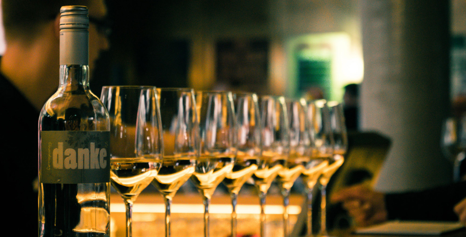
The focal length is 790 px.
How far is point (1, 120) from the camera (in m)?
1.06
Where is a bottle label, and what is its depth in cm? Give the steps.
Pixel: (74, 157)
Opposite edges: (41, 158), (109, 156)
Size in pixels = sqrt((109 - 41)^2 + (158 - 156)^2) = 68 px
Real size ≈ 7.1 cm
Distance from the camera = focal length * real size / size in pixels = 790 * 7.1 / 68 = 82.5 cm
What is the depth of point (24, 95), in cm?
112.4
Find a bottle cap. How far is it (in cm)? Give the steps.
Pixel: (74, 17)
Opposite edges: (60, 17), (88, 18)
Size in pixels = sqrt((88 - 60)^2 + (18 - 17)^2) = 28 px
Real size ≈ 3.0 cm
Distance from the camera = focal length * real size / size in pixels = 790 * 3.0 / 28 = 84.6 cm
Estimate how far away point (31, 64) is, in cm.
112.5
